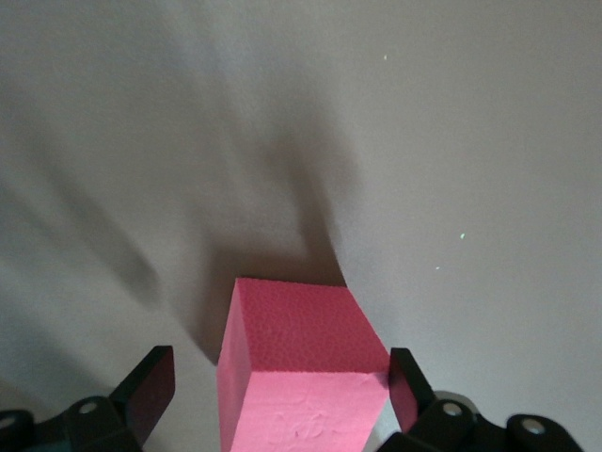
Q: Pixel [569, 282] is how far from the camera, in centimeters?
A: around 23.1 centimeters
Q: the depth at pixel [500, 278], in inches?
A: around 8.5 inches
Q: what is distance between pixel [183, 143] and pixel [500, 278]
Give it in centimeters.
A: around 19.1 centimeters
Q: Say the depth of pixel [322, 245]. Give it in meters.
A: around 0.179 meters
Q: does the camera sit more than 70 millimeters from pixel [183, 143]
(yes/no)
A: yes
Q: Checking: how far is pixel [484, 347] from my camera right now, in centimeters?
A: around 24.1 centimeters
